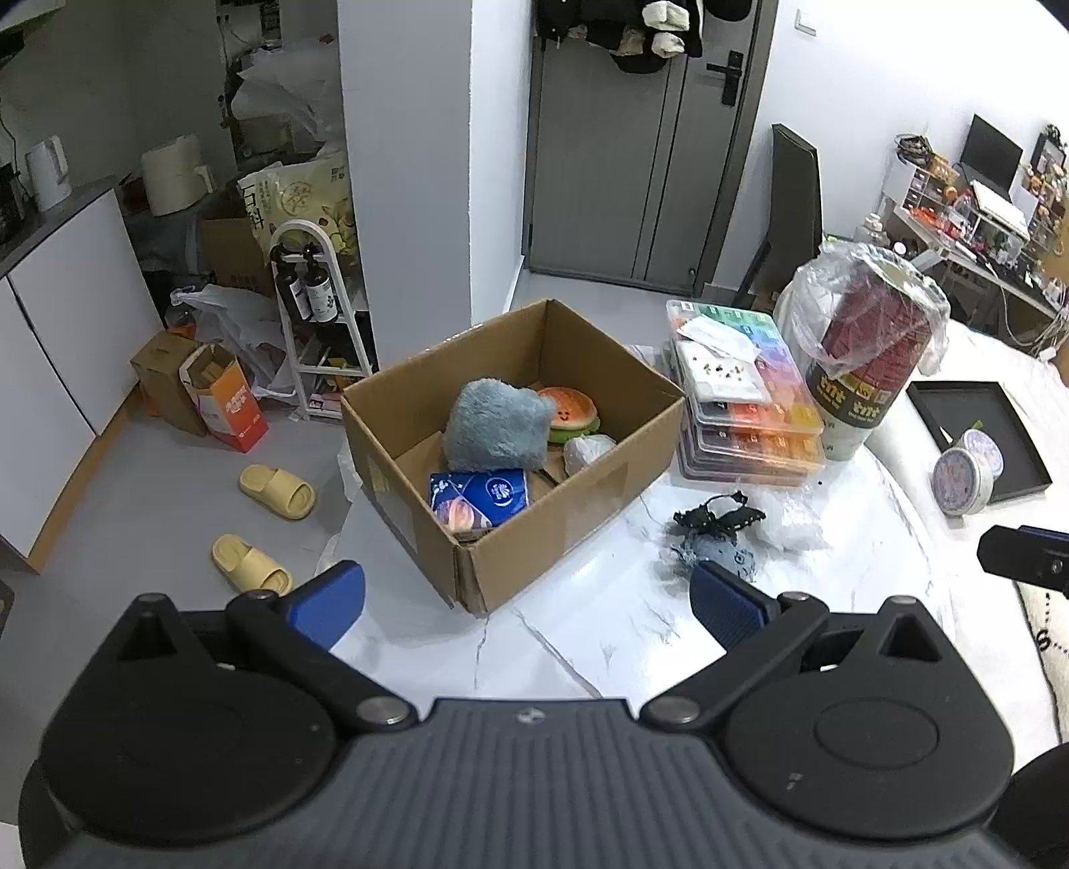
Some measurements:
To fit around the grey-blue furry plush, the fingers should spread 0.071 metres.
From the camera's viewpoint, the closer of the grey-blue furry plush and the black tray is the grey-blue furry plush.
